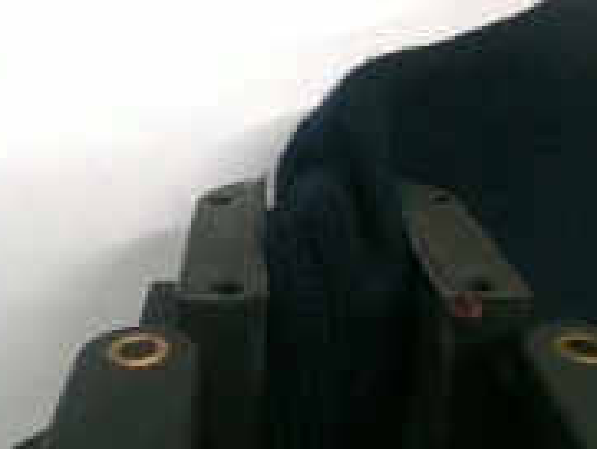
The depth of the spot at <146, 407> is 6.3 cm.
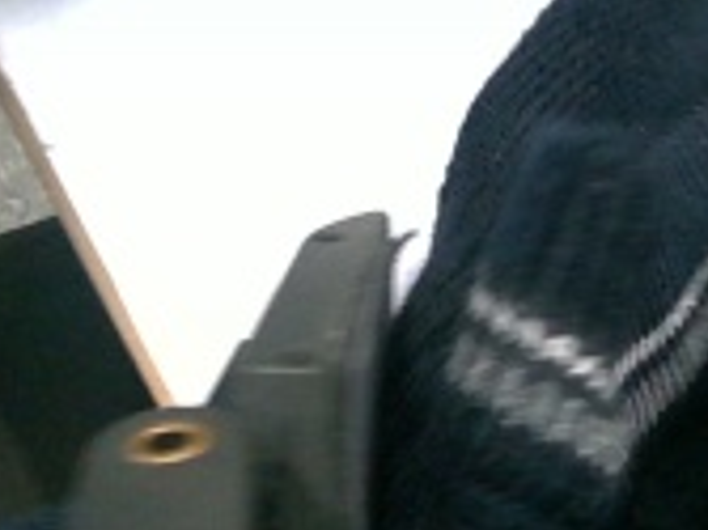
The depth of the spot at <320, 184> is 13.1 cm.
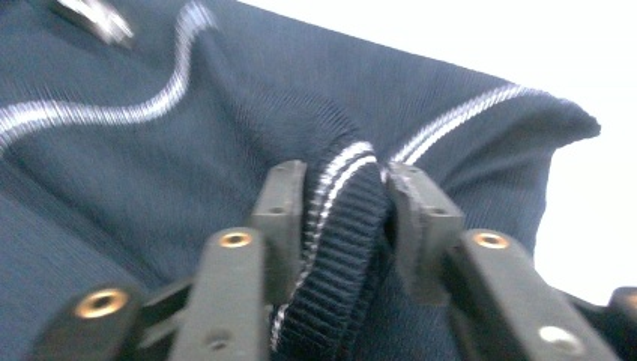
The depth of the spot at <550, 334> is 4.9 cm.
